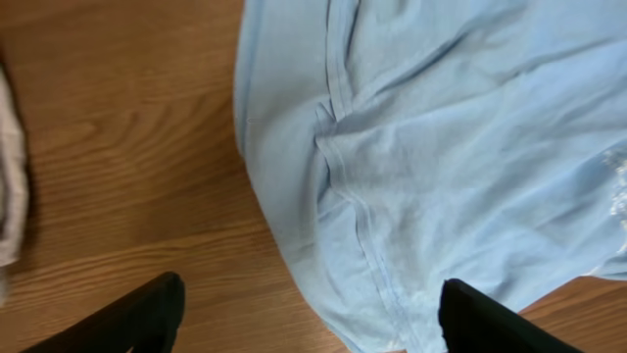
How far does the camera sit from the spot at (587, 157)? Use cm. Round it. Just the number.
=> 29
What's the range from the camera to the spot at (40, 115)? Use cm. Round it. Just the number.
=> 28
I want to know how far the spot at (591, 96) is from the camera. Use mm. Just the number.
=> 294
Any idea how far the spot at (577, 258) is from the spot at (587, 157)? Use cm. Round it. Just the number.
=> 10
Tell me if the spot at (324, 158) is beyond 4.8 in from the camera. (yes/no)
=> Yes
